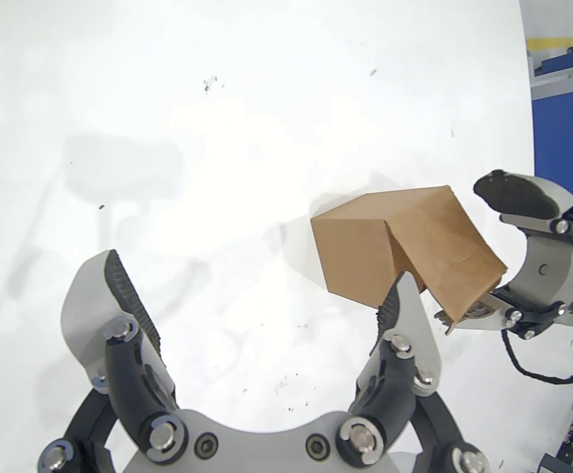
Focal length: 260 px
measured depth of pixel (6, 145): 129 millimeters
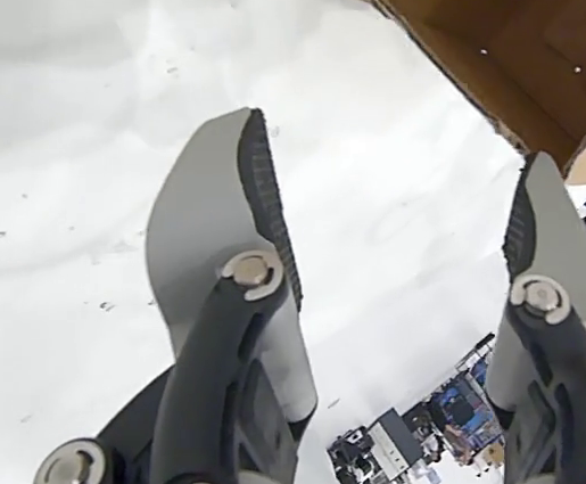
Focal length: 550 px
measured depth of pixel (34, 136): 136 millimeters
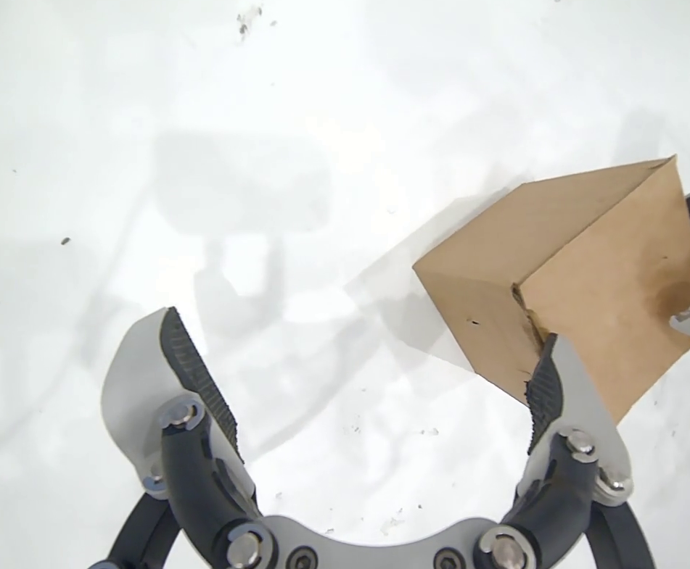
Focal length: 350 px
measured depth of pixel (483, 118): 187 millimeters
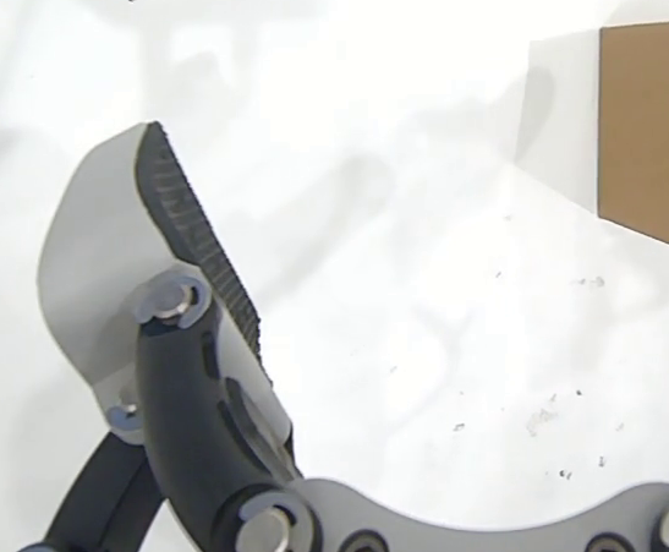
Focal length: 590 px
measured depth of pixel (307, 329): 217 millimeters
